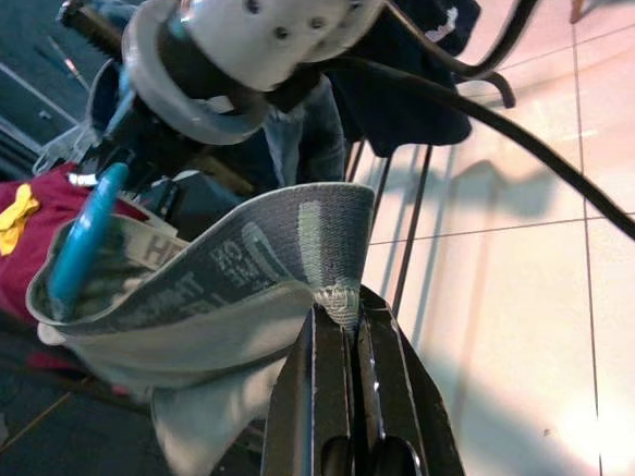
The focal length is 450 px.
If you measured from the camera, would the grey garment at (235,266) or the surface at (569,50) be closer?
The grey garment at (235,266) is in front.

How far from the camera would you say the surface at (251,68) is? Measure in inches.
Depth: 6.5 in.

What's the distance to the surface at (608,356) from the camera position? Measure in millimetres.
It's about 745 mm away.

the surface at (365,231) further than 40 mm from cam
Yes

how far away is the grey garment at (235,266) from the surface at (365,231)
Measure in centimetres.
They're about 3.8 cm apart.

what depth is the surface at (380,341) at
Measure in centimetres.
Roughly 8.0 cm from the viewpoint.

